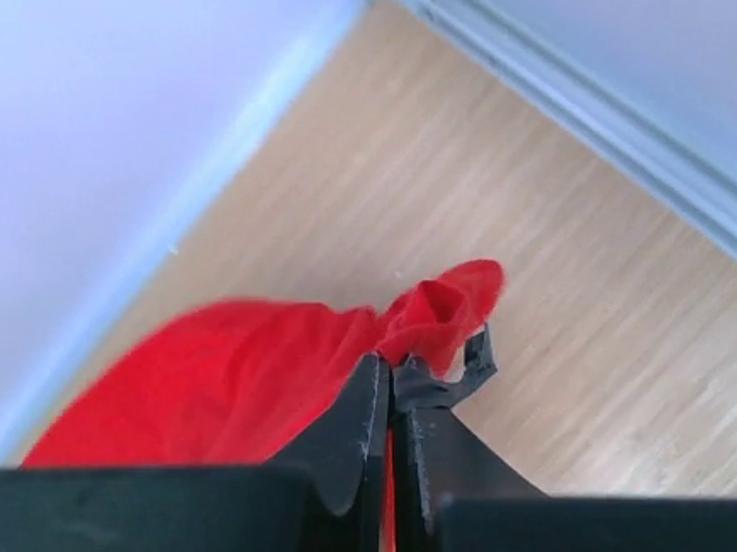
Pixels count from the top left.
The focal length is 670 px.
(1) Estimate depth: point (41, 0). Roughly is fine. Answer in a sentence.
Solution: From the lens, point (41, 0) is about 49 cm away.
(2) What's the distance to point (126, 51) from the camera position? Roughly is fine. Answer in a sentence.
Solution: Along the camera's viewing axis, point (126, 51) is 56 cm out.
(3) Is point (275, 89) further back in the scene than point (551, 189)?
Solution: Yes
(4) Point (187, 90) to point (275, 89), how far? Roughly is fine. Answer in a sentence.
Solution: The distance of point (187, 90) from point (275, 89) is about 9 cm.
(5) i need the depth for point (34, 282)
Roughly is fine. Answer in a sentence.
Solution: Point (34, 282) sits 66 cm from the camera.
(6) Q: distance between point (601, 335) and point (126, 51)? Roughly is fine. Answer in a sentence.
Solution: distance from point (601, 335) to point (126, 51) is roughly 45 cm
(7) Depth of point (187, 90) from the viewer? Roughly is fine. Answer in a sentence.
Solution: The z-distance from the camera to point (187, 90) is 63 cm.
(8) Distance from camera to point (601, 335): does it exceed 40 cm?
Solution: Yes
